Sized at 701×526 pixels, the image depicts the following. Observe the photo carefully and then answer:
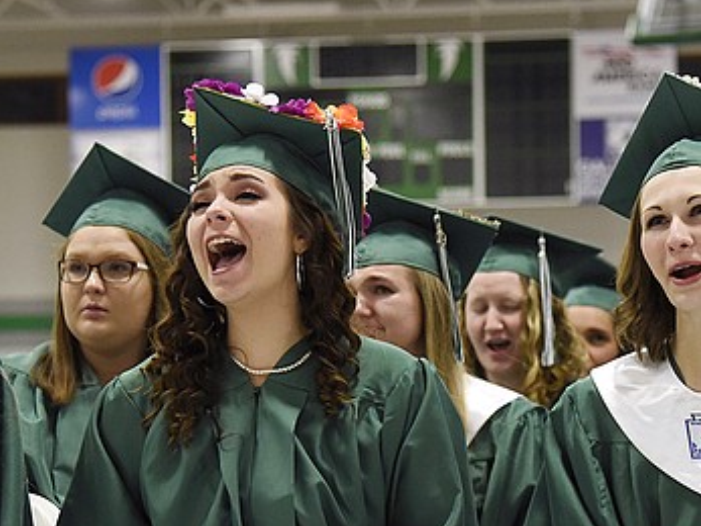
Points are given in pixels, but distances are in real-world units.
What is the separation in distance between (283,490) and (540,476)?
1.95 ft

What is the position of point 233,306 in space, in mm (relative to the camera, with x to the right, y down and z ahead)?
(-243, 90, 3992)

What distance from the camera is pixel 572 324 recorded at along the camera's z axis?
6.38 metres

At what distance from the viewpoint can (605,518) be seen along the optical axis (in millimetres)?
3877

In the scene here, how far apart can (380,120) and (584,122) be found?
73.9 inches

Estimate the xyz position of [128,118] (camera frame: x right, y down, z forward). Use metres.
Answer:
(-2.08, -1.35, 18.08)

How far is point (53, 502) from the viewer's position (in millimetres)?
4805

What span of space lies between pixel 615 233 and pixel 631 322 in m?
15.5

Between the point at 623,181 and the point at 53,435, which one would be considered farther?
the point at 53,435

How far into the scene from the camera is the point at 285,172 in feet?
13.3

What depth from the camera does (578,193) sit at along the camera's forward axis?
16944mm

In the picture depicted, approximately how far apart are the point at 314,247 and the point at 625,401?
73cm

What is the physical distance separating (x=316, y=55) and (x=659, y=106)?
13564mm

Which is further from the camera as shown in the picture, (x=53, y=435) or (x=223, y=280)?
(x=53, y=435)

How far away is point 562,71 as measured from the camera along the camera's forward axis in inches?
676

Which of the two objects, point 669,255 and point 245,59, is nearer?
point 669,255

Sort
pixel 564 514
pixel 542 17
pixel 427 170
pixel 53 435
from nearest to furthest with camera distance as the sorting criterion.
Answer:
1. pixel 564 514
2. pixel 53 435
3. pixel 427 170
4. pixel 542 17

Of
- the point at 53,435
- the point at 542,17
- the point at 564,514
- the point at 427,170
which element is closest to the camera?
the point at 564,514

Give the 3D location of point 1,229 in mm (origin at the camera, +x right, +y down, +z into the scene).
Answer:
(-3784, -359, 20959)

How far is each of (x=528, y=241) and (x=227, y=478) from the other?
8.29 feet

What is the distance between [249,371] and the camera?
3.95 m

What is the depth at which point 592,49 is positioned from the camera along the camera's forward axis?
17.0 m

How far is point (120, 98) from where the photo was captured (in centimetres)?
1808
